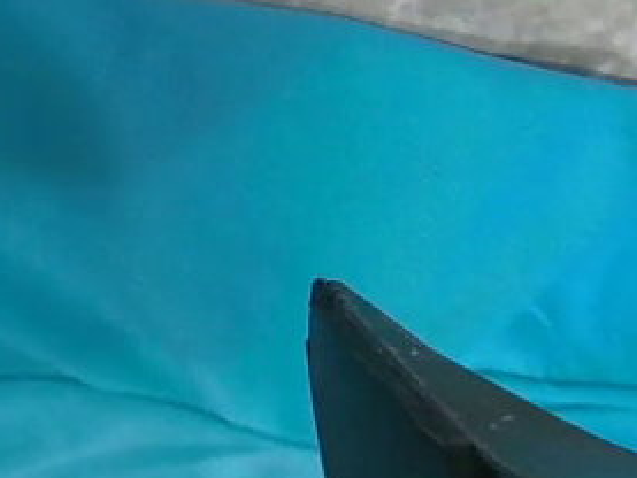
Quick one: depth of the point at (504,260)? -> about 282 mm
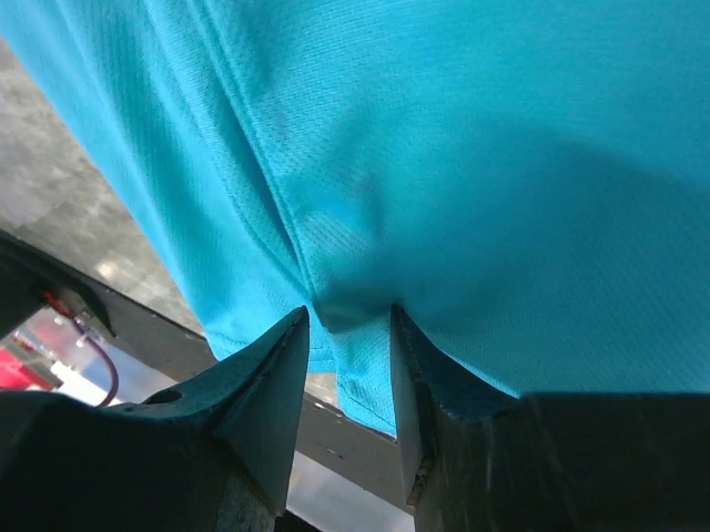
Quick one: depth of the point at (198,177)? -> about 152 mm
